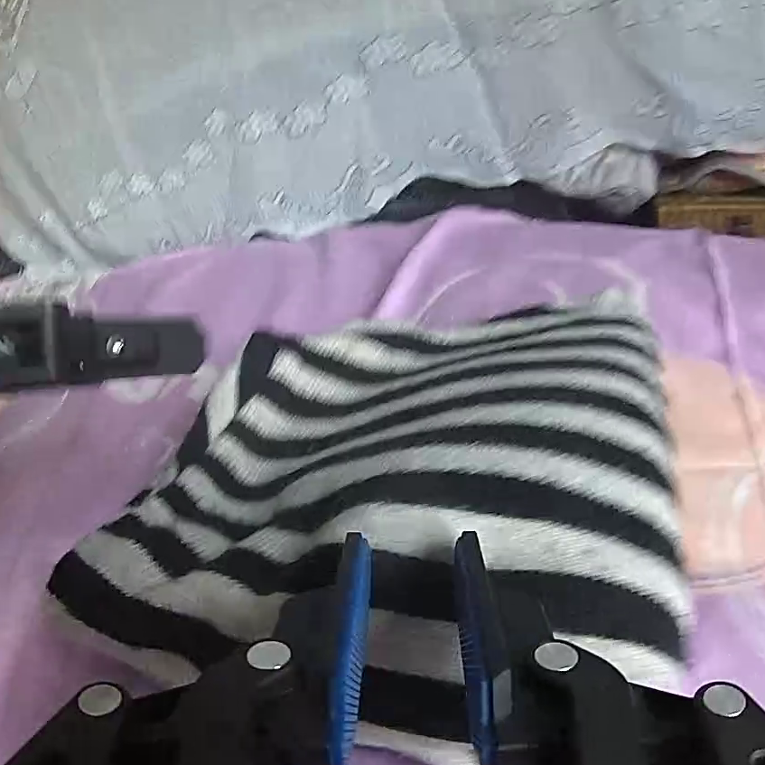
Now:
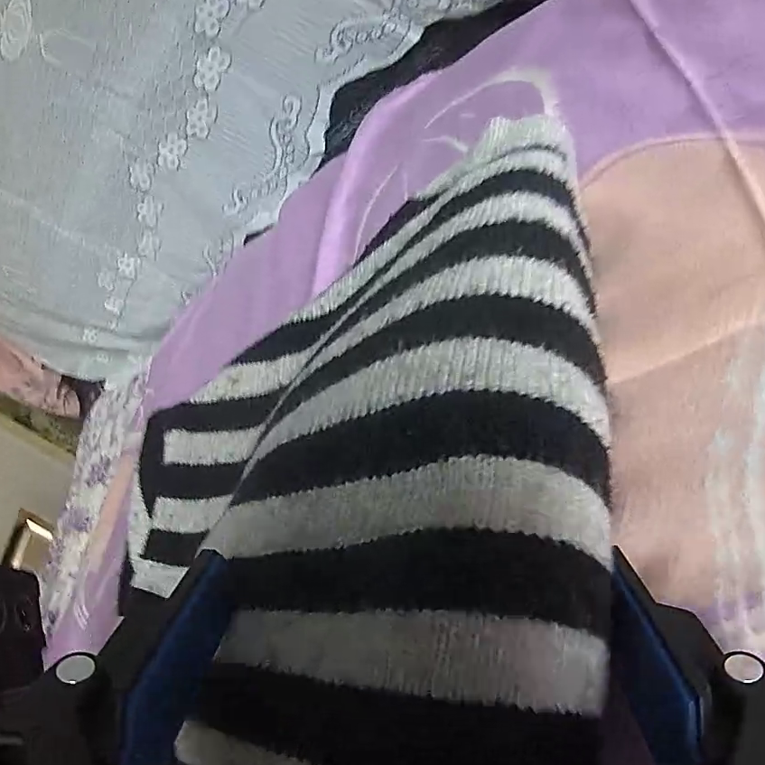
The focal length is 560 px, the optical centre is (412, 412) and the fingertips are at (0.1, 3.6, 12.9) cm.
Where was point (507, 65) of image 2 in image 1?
[610, 256]
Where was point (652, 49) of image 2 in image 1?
[715, 305]
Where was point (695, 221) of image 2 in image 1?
[713, 409]
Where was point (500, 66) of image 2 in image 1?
[604, 253]
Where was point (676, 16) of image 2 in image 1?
[737, 294]
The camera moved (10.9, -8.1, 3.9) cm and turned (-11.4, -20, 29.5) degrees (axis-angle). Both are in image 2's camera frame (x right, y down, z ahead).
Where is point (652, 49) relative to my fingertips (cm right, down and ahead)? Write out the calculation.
Same point in image 1: (715, 305)
Lens distortion: large, but it mostly cancels out here
Corrected for the turn = (715, 305) rotated by (11.4, 20, -29.5) degrees = (905, -128)
Parallax in x = 905 − 652 = 253 px
Pixels from centre = 905 − 412 = 493 px
Depth = (focal length × move right − pixels from centre × move ahead) ÷ parallax = (560 × 10.9 − 493 × 3.9) ÷ 253 = (6104 − 1922.7) ÷ 253 = 4181.3 ÷ 253 = 16.5 cm
Right of the camera ≈ 9.1 cm
Down from the camera ≈ -13.8 cm
Offset = (right, down, depth) − fingertips = (9.1, -13.8, 16.5) − (0.1, 3.6, 12.9) = (9.0, -17.4, 3.6) cm
Between the fingers? no
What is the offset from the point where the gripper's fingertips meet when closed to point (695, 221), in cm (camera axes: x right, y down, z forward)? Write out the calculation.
Same point in image 1: (713, 409)
Lens distortion: too large to triangulate
Depth by eye ≈ 13.2 cm
Right of the camera ≈ 7.7 cm
Down from the camera ≈ -5.2 cm
Offset = (right, down, depth) − fingertips = (7.7, -5.2, 13.2) − (0.1, 3.6, 12.9) = (7.6, -8.8, 0.3) cm
Between the fingers? no
